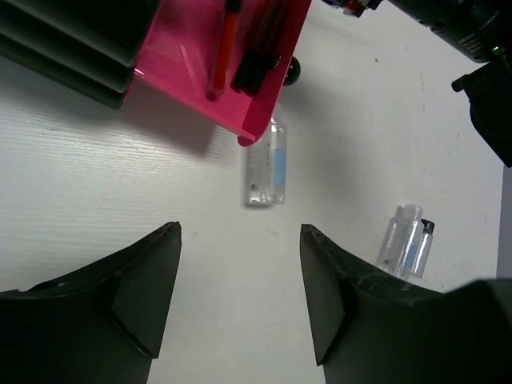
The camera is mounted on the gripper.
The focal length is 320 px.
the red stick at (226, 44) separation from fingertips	7 inches.
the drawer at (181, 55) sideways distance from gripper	Left 2 inches.
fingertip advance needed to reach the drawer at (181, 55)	7 inches.
